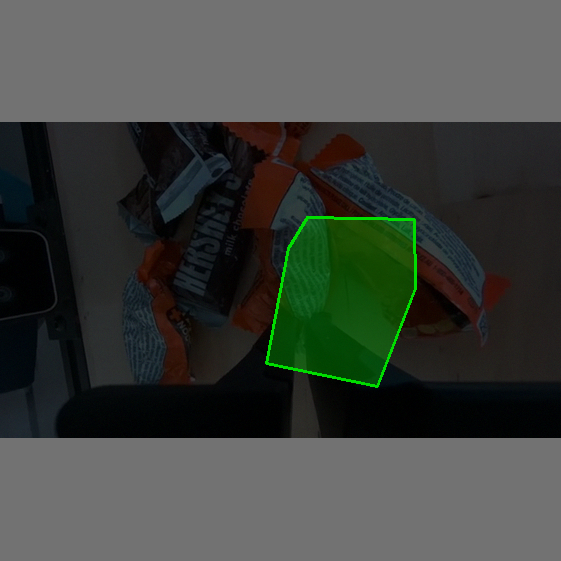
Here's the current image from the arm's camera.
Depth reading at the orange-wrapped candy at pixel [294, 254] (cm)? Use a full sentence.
As far as I can tell, the orange-wrapped candy at pixel [294, 254] is 9 centimeters from the camera.

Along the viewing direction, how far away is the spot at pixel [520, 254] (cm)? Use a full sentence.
From the viewpoint of this photo, the spot at pixel [520, 254] is 9 centimeters away.

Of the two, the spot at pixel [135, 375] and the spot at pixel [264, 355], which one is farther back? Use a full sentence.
From the camera's viewpoint, the farther of the spot at pixel [135, 375] and the spot at pixel [264, 355] is the spot at pixel [135, 375].

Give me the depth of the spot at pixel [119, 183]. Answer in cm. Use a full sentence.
The distance between the lens and the spot at pixel [119, 183] is 14 centimeters.

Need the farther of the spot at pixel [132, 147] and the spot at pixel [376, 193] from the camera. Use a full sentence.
Of the two, the spot at pixel [132, 147] and the spot at pixel [376, 193], the farther is the spot at pixel [132, 147].

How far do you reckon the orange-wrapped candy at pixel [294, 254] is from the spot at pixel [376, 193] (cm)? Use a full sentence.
Measured point to point, the orange-wrapped candy at pixel [294, 254] and the spot at pixel [376, 193] are 3 centimeters apart.

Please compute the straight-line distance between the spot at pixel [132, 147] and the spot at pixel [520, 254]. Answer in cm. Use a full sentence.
The distance from the spot at pixel [132, 147] to the spot at pixel [520, 254] is 17 centimeters.

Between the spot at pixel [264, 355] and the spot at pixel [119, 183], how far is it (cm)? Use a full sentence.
Measured in 3D, the distance from the spot at pixel [119, 183] to the spot at pixel [264, 355] is 12 centimeters.

